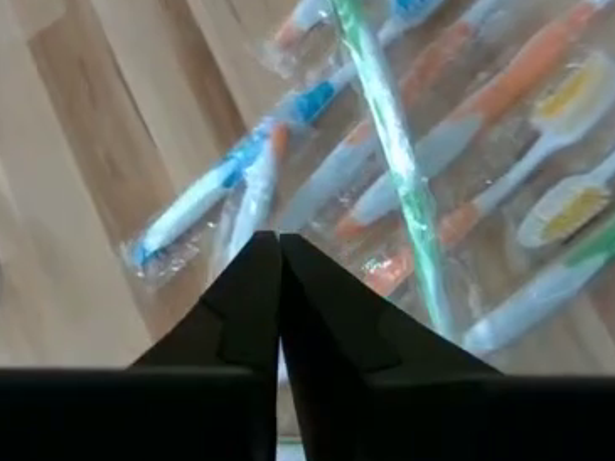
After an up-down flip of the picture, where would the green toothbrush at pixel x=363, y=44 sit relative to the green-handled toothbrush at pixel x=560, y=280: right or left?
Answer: left
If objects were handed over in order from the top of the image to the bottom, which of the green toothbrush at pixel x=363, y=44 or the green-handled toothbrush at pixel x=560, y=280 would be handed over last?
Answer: the green-handled toothbrush
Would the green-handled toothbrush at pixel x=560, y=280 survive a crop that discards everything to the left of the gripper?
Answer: yes
